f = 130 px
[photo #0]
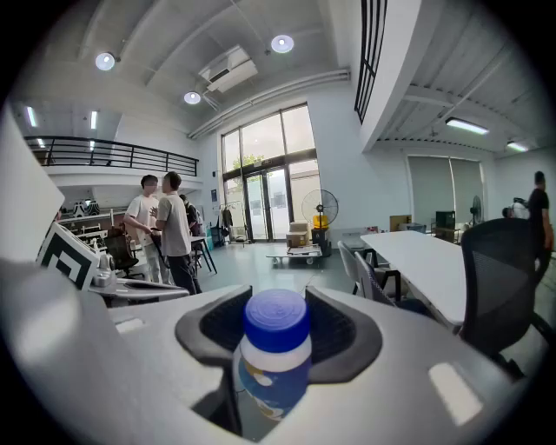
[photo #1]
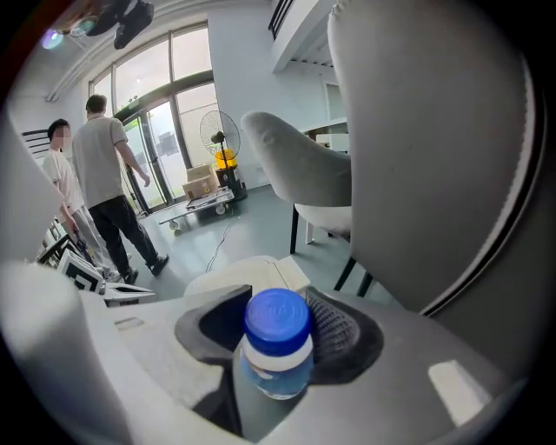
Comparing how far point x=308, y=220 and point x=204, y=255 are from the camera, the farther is point x=204, y=255.
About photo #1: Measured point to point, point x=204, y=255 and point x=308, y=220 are 3.2 feet apart.
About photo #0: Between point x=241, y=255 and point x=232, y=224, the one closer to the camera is point x=241, y=255.
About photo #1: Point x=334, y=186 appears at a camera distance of 0.9 feet.
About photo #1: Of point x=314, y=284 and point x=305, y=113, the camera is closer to point x=314, y=284.
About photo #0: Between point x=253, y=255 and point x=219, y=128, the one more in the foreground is point x=253, y=255.
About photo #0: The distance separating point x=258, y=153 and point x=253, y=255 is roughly 10.8 feet.
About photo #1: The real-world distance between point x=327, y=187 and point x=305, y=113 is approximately 10.4 feet.
